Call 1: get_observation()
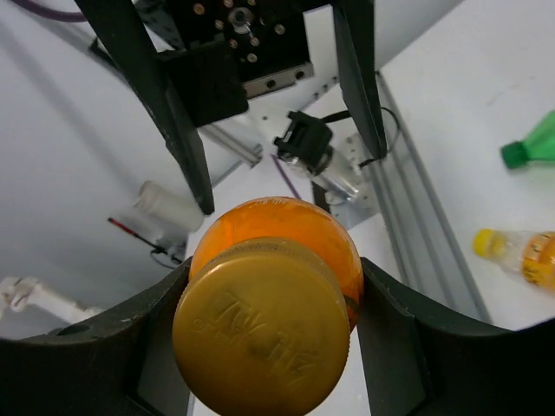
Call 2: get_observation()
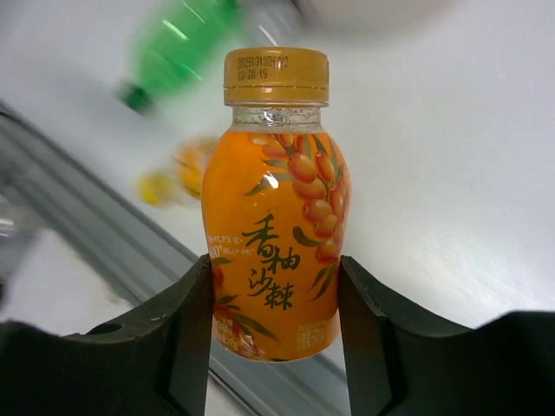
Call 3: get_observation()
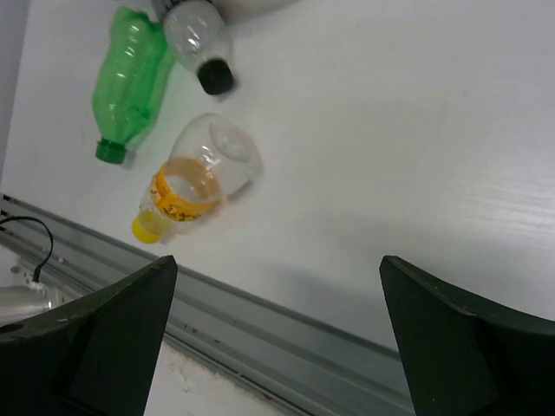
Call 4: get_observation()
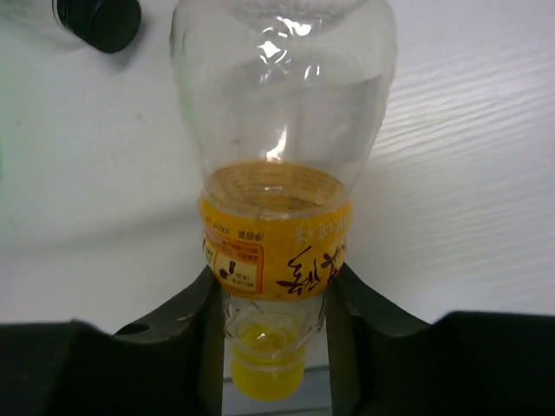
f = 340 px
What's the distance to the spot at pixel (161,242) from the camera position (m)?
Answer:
0.182 m
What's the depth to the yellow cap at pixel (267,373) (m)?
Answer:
0.125 m
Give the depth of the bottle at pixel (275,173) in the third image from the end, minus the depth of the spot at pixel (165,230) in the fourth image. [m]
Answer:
-0.077 m
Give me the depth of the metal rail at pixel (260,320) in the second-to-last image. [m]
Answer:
0.289 m
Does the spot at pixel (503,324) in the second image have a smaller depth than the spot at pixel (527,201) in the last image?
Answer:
yes
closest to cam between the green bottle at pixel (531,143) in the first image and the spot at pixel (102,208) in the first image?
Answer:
the green bottle at pixel (531,143) in the first image
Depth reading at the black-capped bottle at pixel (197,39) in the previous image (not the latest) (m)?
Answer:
0.300 m
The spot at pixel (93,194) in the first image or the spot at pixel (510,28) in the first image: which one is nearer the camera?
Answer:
the spot at pixel (510,28) in the first image
